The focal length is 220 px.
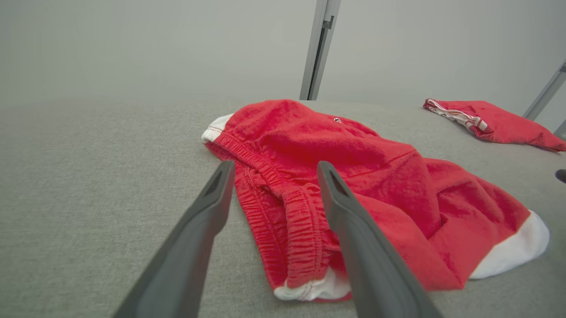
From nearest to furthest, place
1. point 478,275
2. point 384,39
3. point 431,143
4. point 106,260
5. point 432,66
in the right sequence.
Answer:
1. point 106,260
2. point 478,275
3. point 431,143
4. point 384,39
5. point 432,66

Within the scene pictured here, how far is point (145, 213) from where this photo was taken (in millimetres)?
178

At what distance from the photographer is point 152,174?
21.3 centimetres

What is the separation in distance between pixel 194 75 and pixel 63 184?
0.533 m

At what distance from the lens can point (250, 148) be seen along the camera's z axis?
228 mm

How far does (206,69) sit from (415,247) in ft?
2.223

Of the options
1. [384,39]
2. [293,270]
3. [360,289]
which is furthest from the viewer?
[384,39]

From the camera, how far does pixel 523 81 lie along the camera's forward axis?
85.8 centimetres

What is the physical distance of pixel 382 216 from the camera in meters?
0.140

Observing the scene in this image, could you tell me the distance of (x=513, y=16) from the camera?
2.251 ft

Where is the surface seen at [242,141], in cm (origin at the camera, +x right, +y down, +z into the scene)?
(-4.3, -1.0, 23.0)

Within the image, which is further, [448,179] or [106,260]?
[448,179]

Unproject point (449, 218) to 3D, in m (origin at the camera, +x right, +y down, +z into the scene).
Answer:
(0.131, 0.054, 0.167)

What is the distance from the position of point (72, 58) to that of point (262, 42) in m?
0.531

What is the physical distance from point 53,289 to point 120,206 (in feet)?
0.221

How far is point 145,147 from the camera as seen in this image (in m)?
0.248

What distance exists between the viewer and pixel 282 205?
0.176 meters

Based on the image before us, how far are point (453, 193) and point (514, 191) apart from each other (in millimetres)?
153

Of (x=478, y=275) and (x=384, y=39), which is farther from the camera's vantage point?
(x=384, y=39)

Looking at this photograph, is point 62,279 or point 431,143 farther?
point 431,143

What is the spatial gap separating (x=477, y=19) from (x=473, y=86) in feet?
0.869

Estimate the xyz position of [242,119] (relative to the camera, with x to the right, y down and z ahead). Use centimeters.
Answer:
(-4.4, -3.4, 23.8)

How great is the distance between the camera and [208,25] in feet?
1.912
